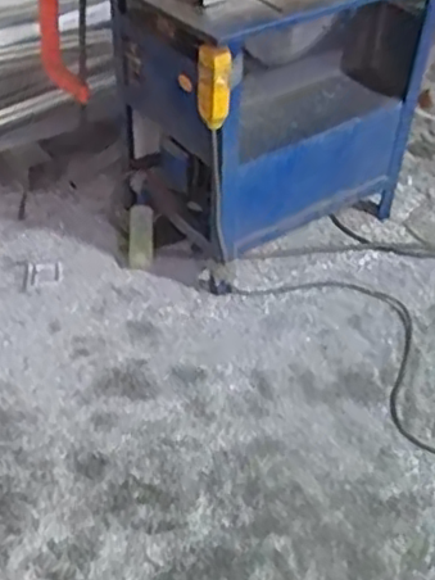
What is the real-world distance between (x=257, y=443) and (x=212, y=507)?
147 millimetres

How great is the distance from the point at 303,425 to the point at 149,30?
2.589 feet

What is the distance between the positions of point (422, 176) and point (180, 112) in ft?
2.251

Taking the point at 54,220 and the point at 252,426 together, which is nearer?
the point at 252,426

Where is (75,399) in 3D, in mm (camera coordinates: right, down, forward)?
(-268, 206, 1479)

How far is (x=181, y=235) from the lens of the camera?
1.735 meters

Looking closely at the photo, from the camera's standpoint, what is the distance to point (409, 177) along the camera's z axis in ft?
6.167

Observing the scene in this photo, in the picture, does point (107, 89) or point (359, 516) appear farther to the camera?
point (107, 89)

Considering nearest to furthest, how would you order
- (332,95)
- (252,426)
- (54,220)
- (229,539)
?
(229,539) → (252,426) → (332,95) → (54,220)

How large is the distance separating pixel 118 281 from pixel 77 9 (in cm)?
57.0

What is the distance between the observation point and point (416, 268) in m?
1.727

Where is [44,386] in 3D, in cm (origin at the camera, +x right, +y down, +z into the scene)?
(-32.9, 18.4, 148.9)

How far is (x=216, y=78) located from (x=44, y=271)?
628mm

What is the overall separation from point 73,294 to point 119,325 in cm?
13.6

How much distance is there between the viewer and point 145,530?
4.254ft

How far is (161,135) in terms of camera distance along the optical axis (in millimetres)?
1609

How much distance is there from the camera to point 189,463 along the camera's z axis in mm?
1389

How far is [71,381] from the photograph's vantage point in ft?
4.948

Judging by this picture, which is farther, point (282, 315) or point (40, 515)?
point (282, 315)

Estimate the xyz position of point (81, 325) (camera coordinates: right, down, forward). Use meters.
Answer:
(-0.279, 0.072, 1.605)

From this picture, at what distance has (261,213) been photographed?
5.163 feet

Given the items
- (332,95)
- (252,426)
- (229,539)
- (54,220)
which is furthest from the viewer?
(54,220)

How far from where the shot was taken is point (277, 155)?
61.53 inches
